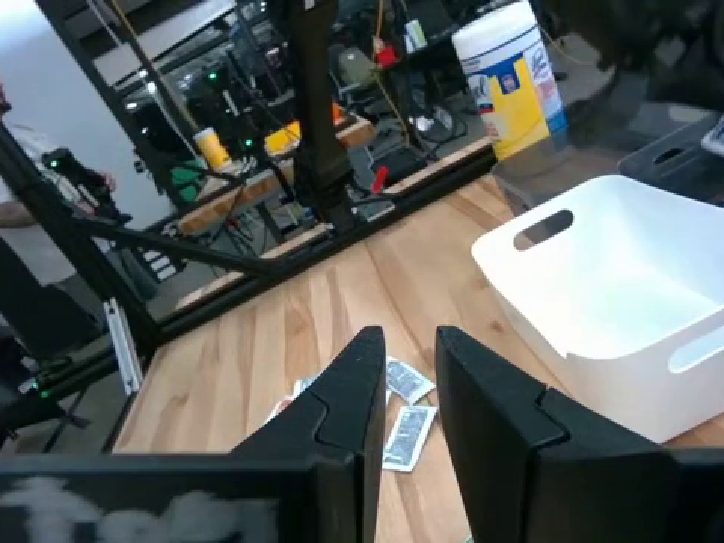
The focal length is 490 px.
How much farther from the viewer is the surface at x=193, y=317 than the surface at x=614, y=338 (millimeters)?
Around 445 mm.

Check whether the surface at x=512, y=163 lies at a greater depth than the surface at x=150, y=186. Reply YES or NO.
NO.

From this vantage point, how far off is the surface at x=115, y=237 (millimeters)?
Around 739 mm.

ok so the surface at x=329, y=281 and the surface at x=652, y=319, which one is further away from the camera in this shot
The surface at x=329, y=281.

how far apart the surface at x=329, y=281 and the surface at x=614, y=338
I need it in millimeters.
Around 424 mm.

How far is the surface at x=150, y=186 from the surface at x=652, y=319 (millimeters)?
Around 2387 mm.

